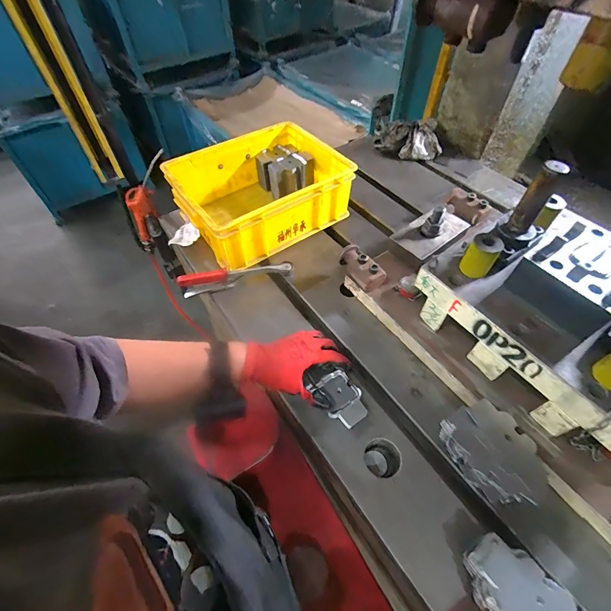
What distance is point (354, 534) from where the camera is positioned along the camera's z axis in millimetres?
456

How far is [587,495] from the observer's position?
1.381 feet

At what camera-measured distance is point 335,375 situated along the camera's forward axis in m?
0.533

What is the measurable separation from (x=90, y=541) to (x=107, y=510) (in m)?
0.020

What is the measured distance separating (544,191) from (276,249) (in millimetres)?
475

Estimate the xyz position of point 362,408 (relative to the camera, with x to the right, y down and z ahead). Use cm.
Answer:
(8.7, 15.6, 50.3)

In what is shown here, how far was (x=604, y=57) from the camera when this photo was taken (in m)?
0.288

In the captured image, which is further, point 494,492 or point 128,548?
point 494,492

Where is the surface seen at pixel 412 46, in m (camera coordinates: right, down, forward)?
(0.495, -1.191, 1.522)

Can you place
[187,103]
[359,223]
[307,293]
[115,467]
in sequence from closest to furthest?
1. [115,467]
2. [307,293]
3. [359,223]
4. [187,103]

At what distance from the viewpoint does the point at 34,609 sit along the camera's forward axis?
0.134 m

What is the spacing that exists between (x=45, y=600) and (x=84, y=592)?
0.017 m

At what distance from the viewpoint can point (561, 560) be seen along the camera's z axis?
0.402m

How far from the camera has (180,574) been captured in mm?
195

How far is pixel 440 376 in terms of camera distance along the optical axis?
0.540m

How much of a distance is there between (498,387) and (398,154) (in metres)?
0.731

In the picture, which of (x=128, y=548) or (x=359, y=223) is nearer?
(x=128, y=548)

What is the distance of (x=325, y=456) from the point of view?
0.473m

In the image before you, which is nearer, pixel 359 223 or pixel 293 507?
pixel 293 507

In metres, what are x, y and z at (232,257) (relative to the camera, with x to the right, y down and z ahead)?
(-0.144, -0.094, 0.650)

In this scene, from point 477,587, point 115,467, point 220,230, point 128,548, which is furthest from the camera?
point 220,230

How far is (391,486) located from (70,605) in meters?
0.397

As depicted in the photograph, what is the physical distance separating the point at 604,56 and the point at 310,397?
0.474m
